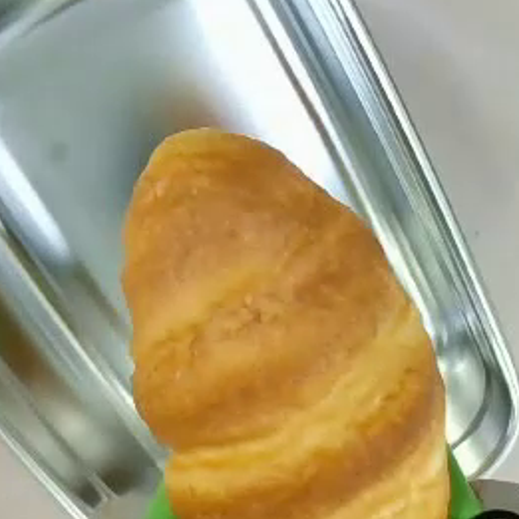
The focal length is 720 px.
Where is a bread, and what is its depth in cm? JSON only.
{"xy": [289, 382], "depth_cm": 10.0}
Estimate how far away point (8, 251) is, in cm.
21.3
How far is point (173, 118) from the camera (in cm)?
20.5
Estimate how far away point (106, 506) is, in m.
0.121
